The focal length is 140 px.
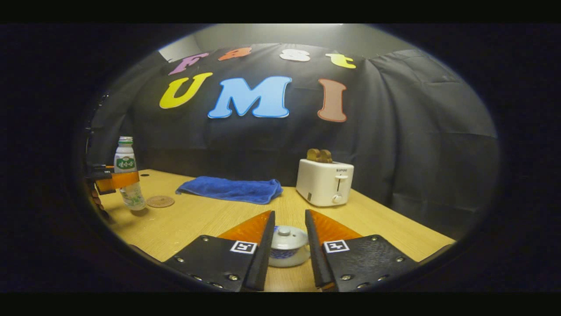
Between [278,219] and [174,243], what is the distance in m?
0.229

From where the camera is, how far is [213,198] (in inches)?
15.76

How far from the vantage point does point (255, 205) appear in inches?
15.12

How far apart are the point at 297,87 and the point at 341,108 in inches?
9.11

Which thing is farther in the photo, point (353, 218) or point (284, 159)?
point (284, 159)

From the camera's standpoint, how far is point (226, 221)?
10.72 inches

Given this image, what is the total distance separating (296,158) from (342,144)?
0.741 feet

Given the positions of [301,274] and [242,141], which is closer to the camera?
[301,274]

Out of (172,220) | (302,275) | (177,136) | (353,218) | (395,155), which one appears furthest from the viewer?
(177,136)

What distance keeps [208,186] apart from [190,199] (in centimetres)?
9.2

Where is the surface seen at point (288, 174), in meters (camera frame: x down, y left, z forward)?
(0.011, -0.052, 0.609)

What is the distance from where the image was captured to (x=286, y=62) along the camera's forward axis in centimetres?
54.9

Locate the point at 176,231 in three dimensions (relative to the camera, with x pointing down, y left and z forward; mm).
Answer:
(123, 184, 194)

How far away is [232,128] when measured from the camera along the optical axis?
1.917 feet

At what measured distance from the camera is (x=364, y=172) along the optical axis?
60.0 cm

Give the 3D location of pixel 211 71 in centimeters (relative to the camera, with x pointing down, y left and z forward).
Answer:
(-63.2, 36.3, 55.4)

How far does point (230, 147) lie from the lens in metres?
0.598

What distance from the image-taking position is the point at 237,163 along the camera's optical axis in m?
0.608

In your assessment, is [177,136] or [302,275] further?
[177,136]

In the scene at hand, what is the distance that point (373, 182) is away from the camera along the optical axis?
0.581m

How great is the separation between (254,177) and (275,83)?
503 millimetres

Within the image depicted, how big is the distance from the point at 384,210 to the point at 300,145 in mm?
434

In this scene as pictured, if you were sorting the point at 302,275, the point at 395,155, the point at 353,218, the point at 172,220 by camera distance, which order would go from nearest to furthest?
the point at 302,275, the point at 172,220, the point at 353,218, the point at 395,155
